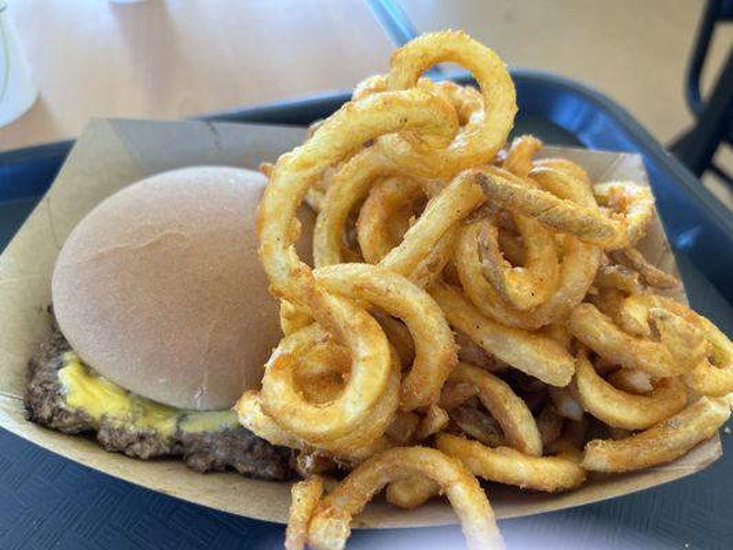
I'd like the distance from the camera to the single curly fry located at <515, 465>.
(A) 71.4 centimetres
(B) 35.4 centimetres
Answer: (B)
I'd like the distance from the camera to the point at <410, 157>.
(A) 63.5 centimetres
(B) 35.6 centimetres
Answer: (B)
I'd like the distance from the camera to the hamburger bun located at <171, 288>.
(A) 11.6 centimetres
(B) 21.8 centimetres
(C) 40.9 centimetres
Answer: (C)
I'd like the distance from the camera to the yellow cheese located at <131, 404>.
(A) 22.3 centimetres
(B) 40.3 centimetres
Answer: (B)
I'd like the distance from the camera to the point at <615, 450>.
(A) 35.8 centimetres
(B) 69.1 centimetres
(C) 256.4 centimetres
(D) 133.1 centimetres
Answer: (A)
